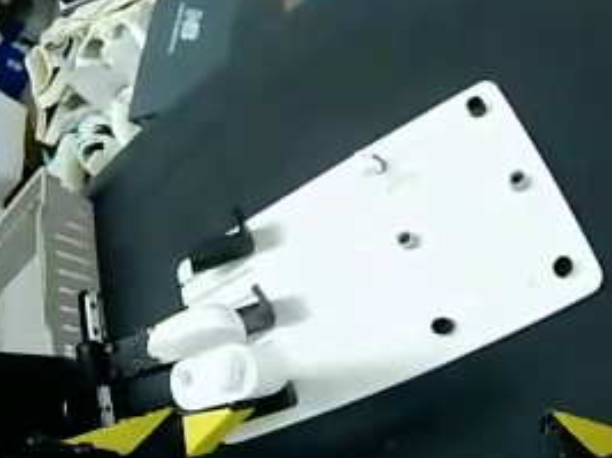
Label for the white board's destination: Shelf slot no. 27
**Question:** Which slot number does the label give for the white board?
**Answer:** Slot no. 27

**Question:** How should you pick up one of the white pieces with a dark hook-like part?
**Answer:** Grip its white body gently, avoiding the hook.

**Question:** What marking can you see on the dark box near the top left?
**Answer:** It has pale lettering printed on its dark surface.

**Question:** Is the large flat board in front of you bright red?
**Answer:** No, it's white.

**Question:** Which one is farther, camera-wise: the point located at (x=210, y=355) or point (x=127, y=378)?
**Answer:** point (x=127, y=378)

